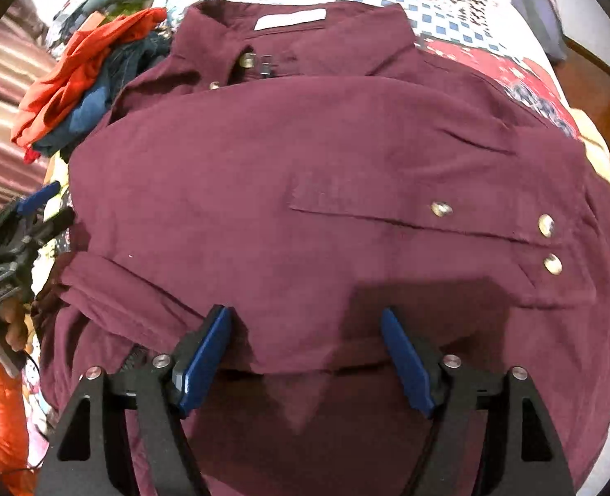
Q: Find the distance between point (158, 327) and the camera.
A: 0.113 metres
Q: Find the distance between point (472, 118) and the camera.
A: 0.115 metres
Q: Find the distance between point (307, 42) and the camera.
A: 0.138 metres
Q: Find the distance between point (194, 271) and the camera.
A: 0.124 metres
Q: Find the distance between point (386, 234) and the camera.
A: 0.118 metres
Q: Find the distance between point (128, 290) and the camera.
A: 0.123 metres
